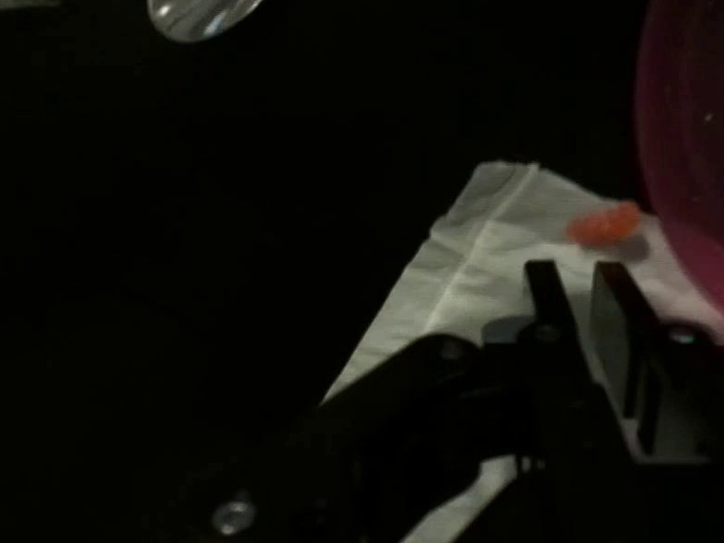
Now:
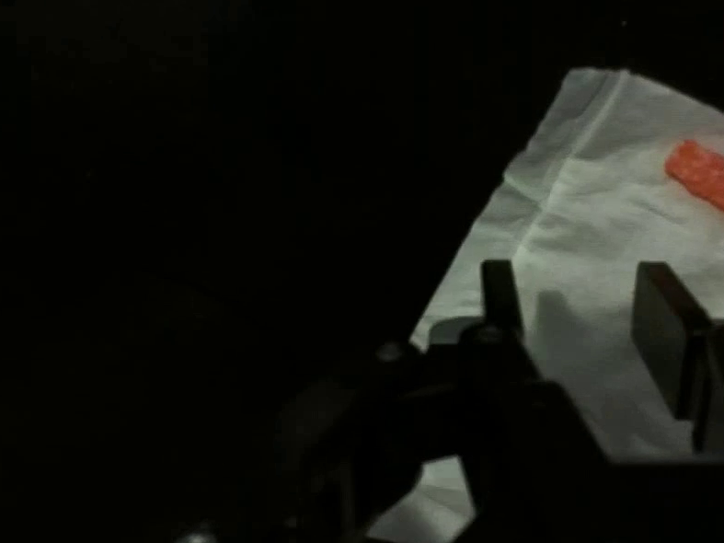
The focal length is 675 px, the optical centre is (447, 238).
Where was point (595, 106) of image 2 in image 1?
[511, 184]
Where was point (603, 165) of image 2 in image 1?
[518, 227]
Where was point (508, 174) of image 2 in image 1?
[434, 231]
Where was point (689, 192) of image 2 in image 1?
[590, 254]
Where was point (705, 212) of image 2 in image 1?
hidden
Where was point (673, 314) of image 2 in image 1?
on the gripper
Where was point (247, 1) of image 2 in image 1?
[206, 60]
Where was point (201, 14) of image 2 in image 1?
[162, 68]
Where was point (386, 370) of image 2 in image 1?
on the gripper
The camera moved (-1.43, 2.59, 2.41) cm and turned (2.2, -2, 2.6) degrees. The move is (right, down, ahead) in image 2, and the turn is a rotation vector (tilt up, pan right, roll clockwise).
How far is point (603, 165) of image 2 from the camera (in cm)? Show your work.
In image 1: (518, 227)
Lens distortion: small
Corrected for the turn = (518, 227) rotated by (-2.2, 2, -2.6) degrees = (542, 249)
Disparity in y = 249 − 165 = 84 px
Pixels from centre = 249 − 238 = 11 px
Depth = (focal length × move down − pixels from centre × move ahead) ÷ disparity = (675 × 2.59 − 11 × 2.41) ÷ 84 = (1748.25 − 26.51) ÷ 84 = 1721.74 ÷ 84 = 20.5 cm
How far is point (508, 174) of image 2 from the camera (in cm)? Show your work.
In image 1: (434, 231)
Lens distortion: small
Corrected for the turn = (434, 231) rotated by (-2.2, 2, -2.6) degrees = (458, 257)
Disparity in y = 257 − 174 = 83 px
Pixels from centre = 257 − 238 = 19 px
Depth = (focal length × move down − pixels from centre × move ahead) ÷ disparity = (675 × 2.59 − 19 × 2.41) ÷ 83 = (1748.25 − 45.79) ÷ 83 = 1702.46 ÷ 83 = 20.5 cm
